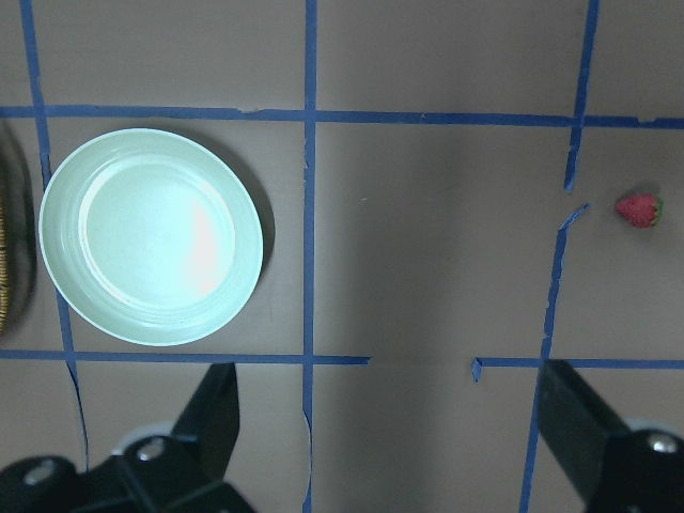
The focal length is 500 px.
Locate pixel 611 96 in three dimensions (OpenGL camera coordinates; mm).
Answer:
(227, 138, -434)

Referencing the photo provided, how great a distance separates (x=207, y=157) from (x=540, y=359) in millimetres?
371

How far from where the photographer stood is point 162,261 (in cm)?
46.3

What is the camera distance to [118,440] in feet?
1.700

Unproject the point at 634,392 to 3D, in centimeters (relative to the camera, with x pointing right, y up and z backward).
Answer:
(29.2, -14.2, -51.4)

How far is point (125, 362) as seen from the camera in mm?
495

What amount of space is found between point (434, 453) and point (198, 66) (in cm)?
44.1

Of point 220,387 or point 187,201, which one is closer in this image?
point 220,387

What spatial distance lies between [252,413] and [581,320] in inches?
13.46

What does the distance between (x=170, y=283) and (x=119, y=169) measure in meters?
0.112

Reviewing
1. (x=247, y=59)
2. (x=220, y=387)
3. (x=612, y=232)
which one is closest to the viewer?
(x=220, y=387)

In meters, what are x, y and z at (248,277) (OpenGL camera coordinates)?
(-0.093, -0.021, -0.458)

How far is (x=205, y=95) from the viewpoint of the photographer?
430 millimetres

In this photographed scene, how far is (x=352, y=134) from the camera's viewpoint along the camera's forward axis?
44.0 cm

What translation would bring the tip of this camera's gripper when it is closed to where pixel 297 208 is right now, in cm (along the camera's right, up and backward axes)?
(-6.0, 8.0, -29.7)

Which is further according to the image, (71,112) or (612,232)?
(612,232)

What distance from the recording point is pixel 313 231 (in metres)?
0.462

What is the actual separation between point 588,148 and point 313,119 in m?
0.245

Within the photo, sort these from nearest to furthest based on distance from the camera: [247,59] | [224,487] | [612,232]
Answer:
[224,487], [247,59], [612,232]

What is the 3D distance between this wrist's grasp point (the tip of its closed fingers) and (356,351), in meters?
0.341

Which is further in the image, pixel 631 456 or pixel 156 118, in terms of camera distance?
pixel 156 118

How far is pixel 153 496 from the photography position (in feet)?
0.281

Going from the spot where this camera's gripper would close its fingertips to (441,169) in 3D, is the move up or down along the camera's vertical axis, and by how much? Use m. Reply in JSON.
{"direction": "up", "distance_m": 0.115}

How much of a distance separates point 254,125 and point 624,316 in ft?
1.301

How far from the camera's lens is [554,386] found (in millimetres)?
134

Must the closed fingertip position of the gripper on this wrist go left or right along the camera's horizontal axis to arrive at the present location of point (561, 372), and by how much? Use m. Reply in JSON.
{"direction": "right", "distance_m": 0.045}

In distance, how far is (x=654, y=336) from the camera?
0.496 meters
